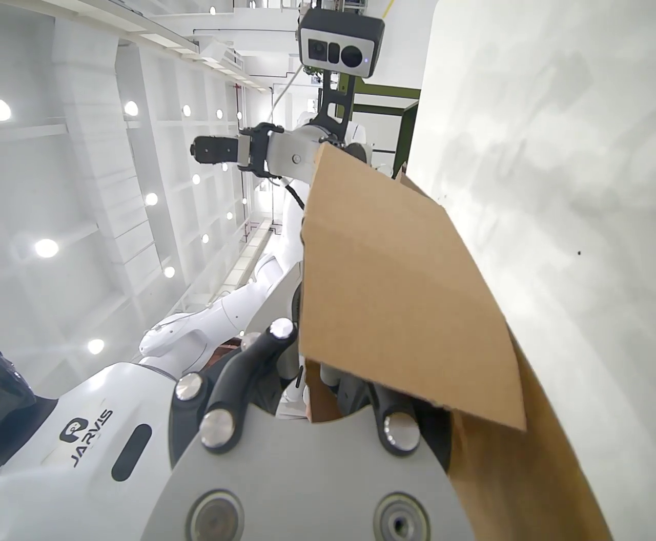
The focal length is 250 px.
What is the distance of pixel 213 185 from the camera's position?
5461 mm

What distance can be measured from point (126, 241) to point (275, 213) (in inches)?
140.20

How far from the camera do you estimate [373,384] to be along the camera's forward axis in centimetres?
7.1

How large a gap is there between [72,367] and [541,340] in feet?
16.04

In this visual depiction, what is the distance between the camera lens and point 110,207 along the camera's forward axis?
134.94 inches

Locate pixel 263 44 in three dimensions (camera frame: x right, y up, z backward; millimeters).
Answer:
(-1045, 3471, -3727)

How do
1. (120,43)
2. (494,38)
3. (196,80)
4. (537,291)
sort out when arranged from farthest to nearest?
(196,80), (120,43), (494,38), (537,291)

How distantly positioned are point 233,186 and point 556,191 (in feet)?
22.14

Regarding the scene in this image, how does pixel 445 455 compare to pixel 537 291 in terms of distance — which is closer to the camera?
pixel 445 455

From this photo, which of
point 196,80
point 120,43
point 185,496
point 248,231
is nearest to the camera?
point 185,496

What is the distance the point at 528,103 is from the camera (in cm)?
23.6

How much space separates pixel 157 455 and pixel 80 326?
14.558ft

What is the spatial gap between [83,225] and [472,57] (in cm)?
475.5

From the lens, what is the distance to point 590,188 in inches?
7.01

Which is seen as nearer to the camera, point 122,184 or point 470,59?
point 470,59

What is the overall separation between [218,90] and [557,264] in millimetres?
6747

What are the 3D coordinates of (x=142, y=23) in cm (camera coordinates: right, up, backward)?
(-243.0, 309.0, -281.1)

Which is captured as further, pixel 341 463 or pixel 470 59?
pixel 470 59

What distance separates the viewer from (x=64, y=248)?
304.1cm

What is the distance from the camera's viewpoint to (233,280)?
237.53 inches

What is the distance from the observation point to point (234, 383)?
0.218ft

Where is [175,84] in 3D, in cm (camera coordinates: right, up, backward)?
(-267.1, 306.3, -399.4)

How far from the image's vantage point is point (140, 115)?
3627 millimetres
